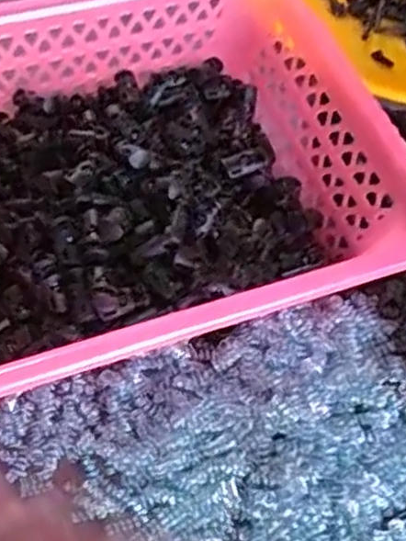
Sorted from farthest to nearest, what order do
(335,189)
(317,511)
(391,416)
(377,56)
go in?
1. (377,56)
2. (335,189)
3. (391,416)
4. (317,511)

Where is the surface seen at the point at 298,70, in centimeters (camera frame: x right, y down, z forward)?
(5.4, -11.9, 43.6)

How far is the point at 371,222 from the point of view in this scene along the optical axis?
40.3cm

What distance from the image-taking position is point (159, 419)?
1.142 ft

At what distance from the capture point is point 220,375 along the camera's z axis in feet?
1.205

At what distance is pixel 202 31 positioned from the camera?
1.494 ft

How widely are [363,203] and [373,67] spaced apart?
0.150 m

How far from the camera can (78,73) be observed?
434 mm

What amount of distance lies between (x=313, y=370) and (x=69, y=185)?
0.527 ft

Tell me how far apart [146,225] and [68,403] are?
99mm

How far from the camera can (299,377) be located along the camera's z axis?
1.217ft

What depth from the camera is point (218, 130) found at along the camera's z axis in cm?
43.7

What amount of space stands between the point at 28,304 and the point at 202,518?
0.455 feet

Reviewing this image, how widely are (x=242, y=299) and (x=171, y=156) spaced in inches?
4.25

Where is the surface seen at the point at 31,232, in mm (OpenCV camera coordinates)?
(-92, -20, 367)

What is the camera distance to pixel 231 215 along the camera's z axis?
392 millimetres

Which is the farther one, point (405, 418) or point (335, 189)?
point (335, 189)

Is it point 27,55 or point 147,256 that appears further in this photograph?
point 27,55

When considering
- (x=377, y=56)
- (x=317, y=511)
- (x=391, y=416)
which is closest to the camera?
(x=317, y=511)

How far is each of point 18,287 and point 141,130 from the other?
0.388ft

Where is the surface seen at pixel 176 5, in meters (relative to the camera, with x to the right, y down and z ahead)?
(-0.018, -0.159, 0.435)

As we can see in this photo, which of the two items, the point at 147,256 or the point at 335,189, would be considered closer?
the point at 147,256

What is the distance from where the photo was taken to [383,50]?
0.522 metres
